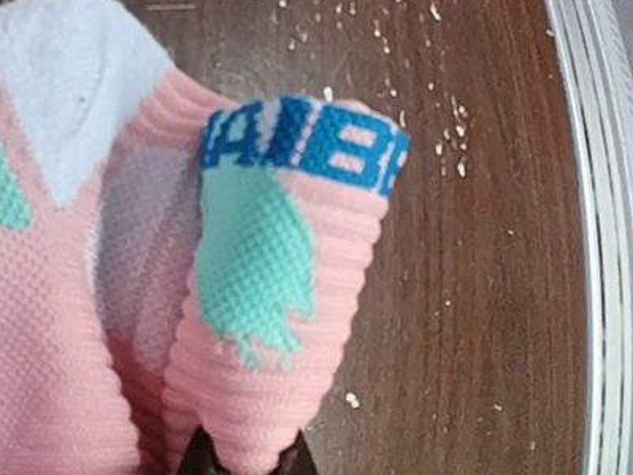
### What left-right shift would put the TCP in line with the sock at (16, 254)? Reply in plain English.
Close to 3.8 cm to the left.

### How much more forward travel do the fingers need to be level with the sock at (16, 254)? Reply in plain English.
Around 0.6 cm forward.

### I'm the arm. In my wrist camera, how far is the sock at (16, 254) above or below where I'm pointing? Reply in plain English.
Go 4.1 cm up.

